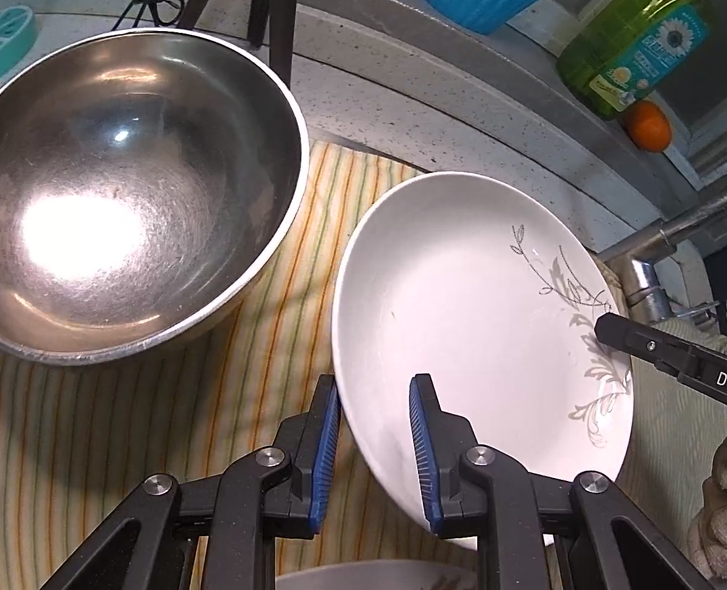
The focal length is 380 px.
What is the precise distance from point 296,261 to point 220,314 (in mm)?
89

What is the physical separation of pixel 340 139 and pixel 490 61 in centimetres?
16.9

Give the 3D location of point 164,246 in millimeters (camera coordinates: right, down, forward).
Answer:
(-83, -20, 140)

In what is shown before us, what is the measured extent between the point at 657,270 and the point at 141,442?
62.3cm

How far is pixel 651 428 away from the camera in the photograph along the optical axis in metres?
0.257

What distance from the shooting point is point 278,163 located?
0.132 meters

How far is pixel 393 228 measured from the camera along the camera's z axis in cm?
15.5

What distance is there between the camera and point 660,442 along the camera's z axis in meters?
0.258

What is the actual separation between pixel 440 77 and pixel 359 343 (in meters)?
0.287

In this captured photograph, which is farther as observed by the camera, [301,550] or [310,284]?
[310,284]

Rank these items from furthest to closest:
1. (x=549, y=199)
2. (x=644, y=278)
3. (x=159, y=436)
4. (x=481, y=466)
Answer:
1. (x=549, y=199)
2. (x=644, y=278)
3. (x=159, y=436)
4. (x=481, y=466)

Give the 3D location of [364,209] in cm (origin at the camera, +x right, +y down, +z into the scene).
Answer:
(0.0, -5.0, 21.6)

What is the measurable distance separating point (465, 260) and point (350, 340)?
8.6 centimetres

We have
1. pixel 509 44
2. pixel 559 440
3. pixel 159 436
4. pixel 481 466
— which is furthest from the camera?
pixel 509 44

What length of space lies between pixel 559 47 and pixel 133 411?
1.745 ft

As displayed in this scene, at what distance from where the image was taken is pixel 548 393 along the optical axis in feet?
0.593

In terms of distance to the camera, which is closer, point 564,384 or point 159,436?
point 159,436

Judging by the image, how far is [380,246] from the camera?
150mm

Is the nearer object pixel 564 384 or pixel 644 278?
pixel 564 384

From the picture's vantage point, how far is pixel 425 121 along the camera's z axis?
1.063 feet

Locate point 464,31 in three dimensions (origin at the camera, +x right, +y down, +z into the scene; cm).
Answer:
(9.0, -23.9, 27.0)

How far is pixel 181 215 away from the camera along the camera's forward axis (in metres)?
0.145

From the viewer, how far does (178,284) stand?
13.6 centimetres
